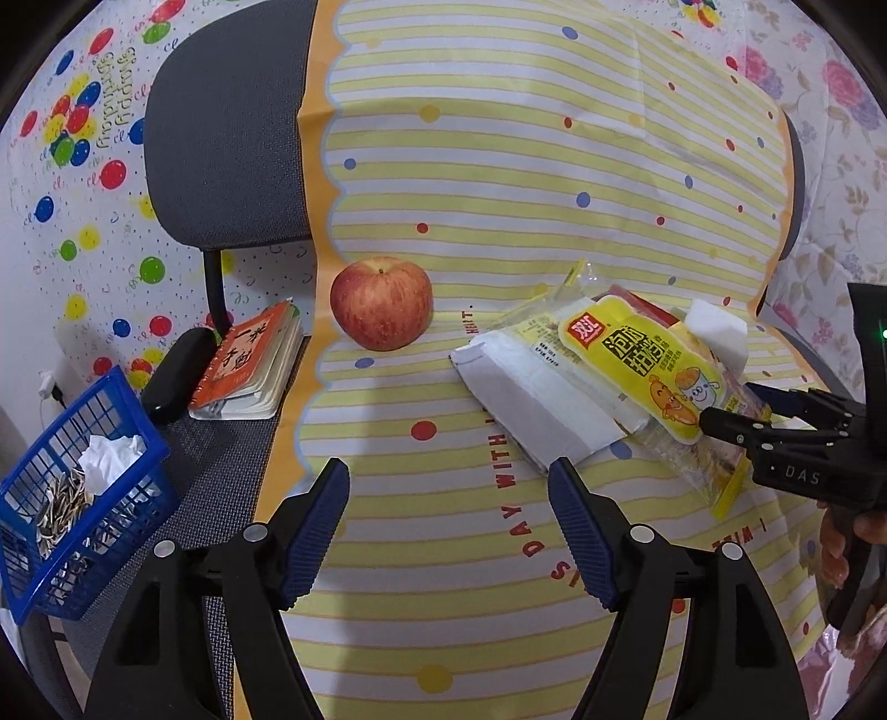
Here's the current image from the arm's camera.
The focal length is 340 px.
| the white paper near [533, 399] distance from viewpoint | 205 millimeters |
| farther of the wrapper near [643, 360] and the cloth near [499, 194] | the cloth |
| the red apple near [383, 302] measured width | 78 millimeters |
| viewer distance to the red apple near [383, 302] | 228 millimeters |
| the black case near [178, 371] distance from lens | 210 millimeters |
